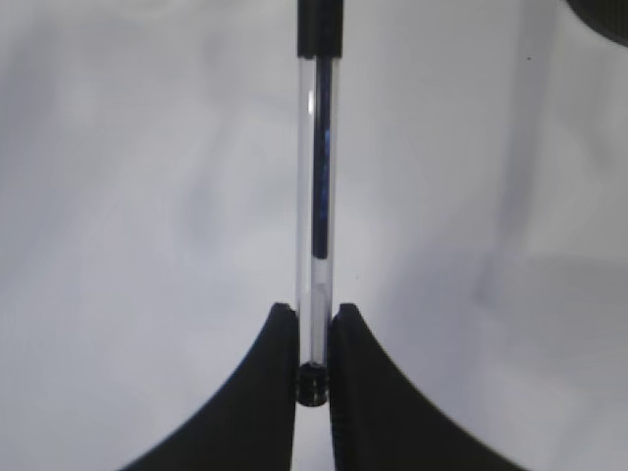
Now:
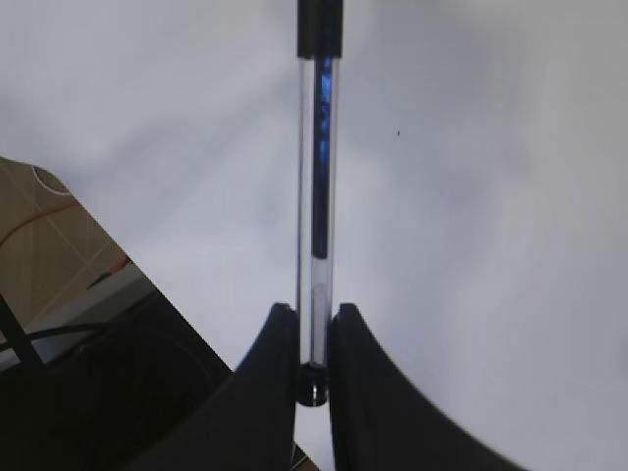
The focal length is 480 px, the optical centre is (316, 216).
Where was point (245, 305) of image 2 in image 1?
out of view
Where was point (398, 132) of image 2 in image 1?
hidden
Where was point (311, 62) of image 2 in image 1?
moved
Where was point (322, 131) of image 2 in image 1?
moved
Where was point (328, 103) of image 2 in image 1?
moved
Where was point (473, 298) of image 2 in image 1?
out of view
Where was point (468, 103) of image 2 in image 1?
[454, 350]
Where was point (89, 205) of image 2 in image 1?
out of view
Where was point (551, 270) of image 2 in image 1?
out of view
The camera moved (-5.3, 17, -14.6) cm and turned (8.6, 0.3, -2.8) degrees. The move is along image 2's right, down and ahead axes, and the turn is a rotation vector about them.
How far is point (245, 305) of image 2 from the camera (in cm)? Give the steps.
Match in image 1: out of view, so can't triangulate
Estimated depth ≈ 36.1 cm
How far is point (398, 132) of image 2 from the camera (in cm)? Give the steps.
Match in image 1: hidden, so can't triangulate
Estimated depth ≈ 34.9 cm
